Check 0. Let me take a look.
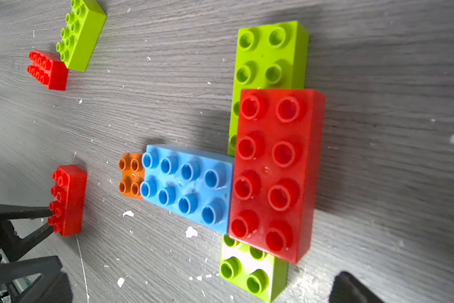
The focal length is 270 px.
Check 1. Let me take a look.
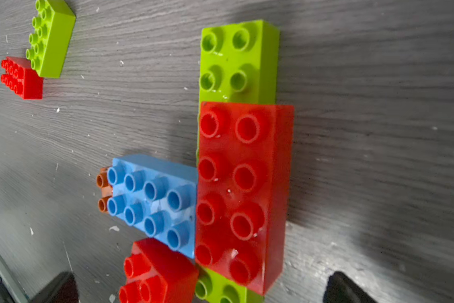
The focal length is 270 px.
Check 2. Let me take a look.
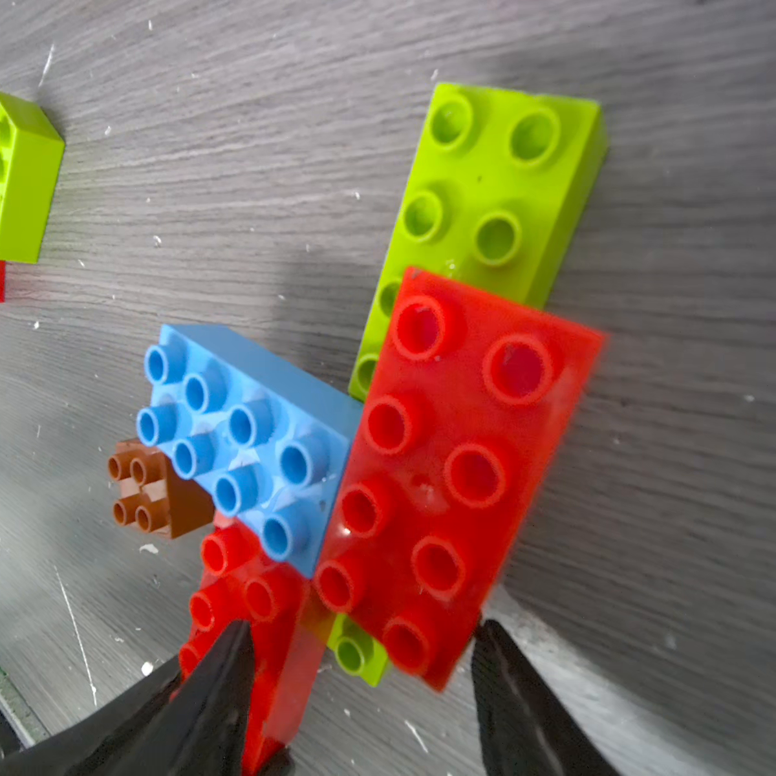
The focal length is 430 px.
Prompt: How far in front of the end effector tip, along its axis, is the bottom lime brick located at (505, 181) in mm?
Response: About 24 mm.

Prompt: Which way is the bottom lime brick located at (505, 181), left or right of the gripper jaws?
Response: right

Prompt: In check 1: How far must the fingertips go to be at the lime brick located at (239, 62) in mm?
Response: The lime brick located at (239, 62) is 79 mm away.

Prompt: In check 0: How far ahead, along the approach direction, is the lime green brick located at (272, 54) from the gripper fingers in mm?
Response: Roughly 70 mm.

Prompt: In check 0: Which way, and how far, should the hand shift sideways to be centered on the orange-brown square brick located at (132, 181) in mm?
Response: Approximately 57 mm left.

